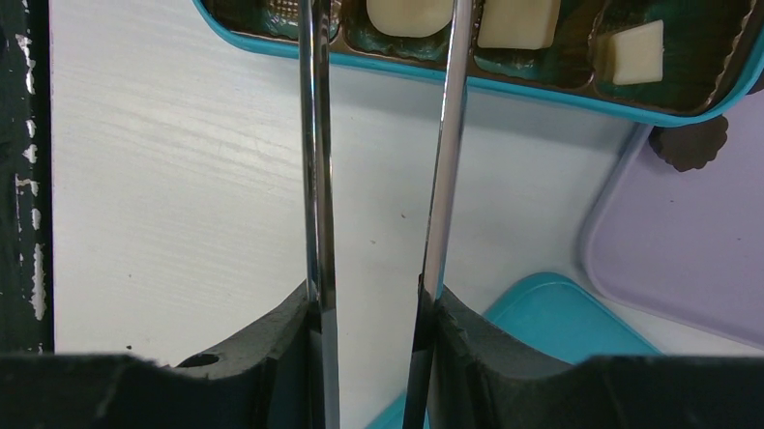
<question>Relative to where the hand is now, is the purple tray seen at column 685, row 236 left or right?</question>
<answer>right</answer>
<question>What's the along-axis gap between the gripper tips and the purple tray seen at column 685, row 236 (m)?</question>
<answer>around 0.051 m</answer>
